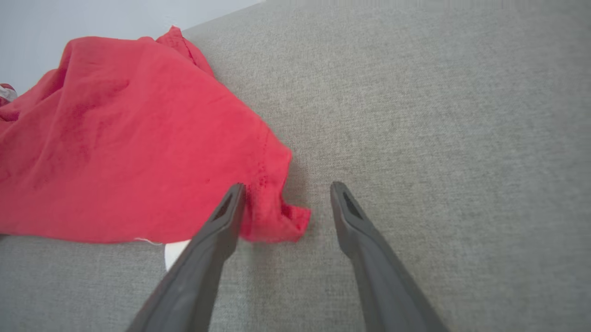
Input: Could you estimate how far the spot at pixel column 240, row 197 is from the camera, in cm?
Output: 10.2 centimetres from the camera.
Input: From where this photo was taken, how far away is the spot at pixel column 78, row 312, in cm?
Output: 12.6 centimetres or so.
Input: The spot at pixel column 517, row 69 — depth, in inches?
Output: 4.5 inches.
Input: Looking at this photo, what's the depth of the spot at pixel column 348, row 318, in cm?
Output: Roughly 9.0 centimetres from the viewpoint.
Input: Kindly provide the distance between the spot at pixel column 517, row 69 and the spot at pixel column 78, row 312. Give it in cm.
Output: roughly 28.5 centimetres
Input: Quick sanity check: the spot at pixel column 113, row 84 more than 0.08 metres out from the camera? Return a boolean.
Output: true
